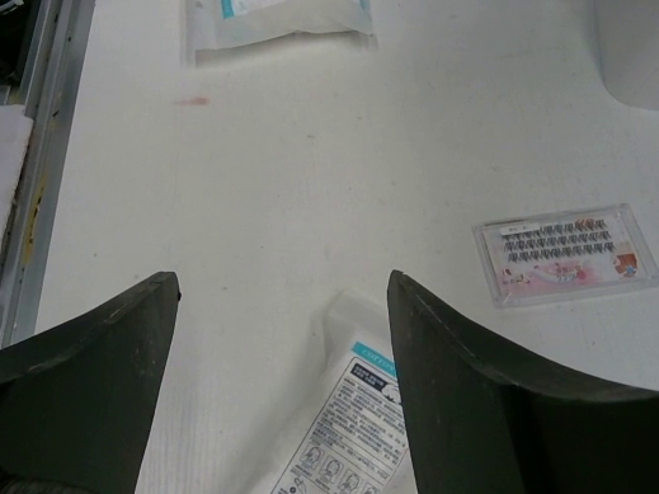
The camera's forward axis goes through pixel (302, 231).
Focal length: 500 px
If the gripper had to move its fingertip point to the sachet, what x, y, z displacement in cm along the camera axes (x right, y up, z backward) would that be?
(2.7, -10.5, -12.2)
Tell me the x, y, z offset in cm from the gripper's fingertips to the lash packet, along camera axes x right, y up, z backward.
(20.2, 0.0, -21.6)
